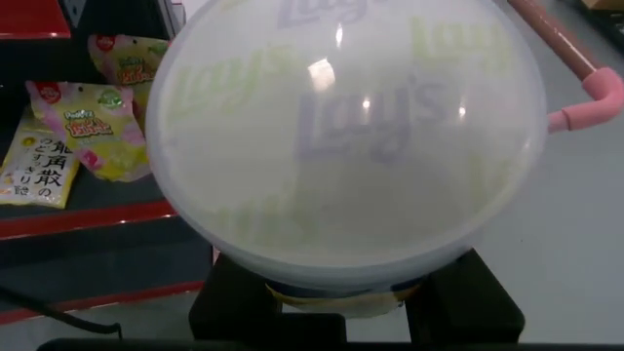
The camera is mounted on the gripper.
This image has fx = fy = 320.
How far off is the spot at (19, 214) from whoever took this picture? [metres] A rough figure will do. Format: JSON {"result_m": 0.60}
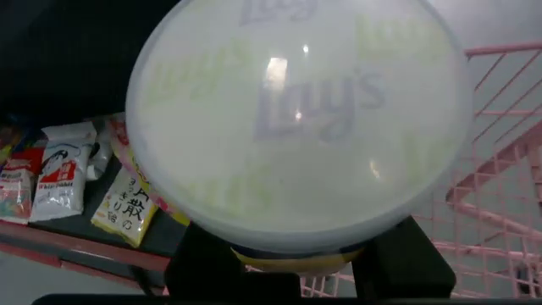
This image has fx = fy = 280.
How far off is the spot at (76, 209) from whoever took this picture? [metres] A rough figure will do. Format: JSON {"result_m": 0.57}
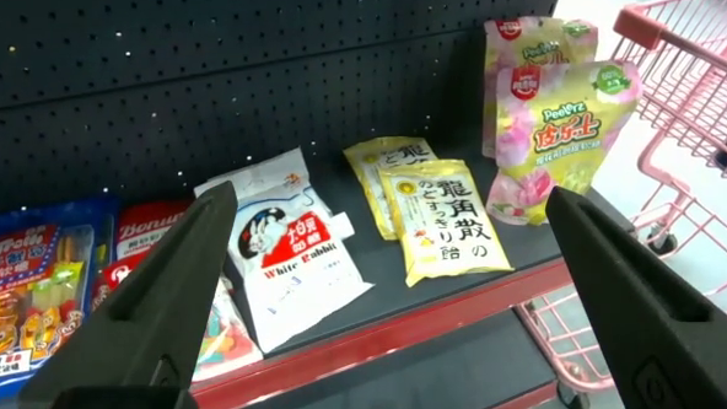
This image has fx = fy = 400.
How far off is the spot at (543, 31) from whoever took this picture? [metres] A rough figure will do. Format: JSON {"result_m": 0.56}
